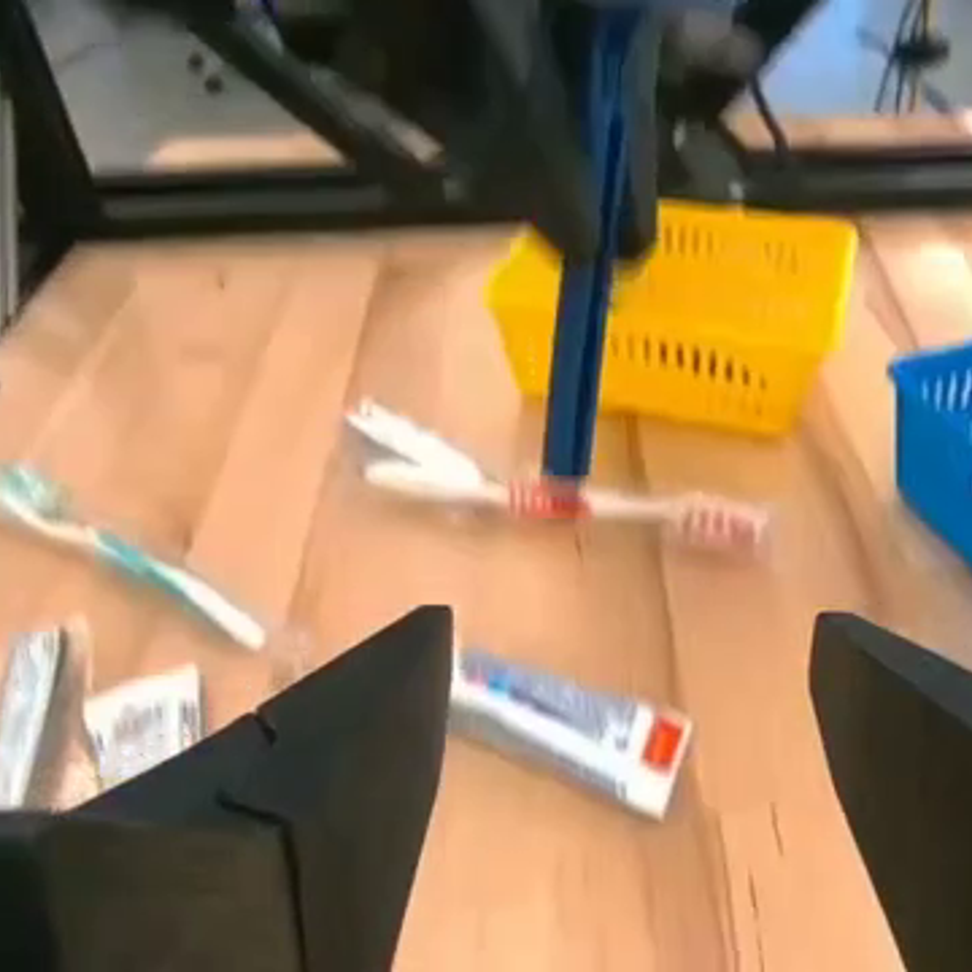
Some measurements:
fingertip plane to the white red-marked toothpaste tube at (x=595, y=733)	12.8 centimetres
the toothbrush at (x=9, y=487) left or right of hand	Left
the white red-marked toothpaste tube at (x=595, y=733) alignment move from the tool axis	Left by 0.3 centimetres; down by 10.7 centimetres
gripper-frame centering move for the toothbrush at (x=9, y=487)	Left by 23.9 centimetres; down by 6.7 centimetres
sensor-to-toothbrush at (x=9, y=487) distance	35.5 centimetres
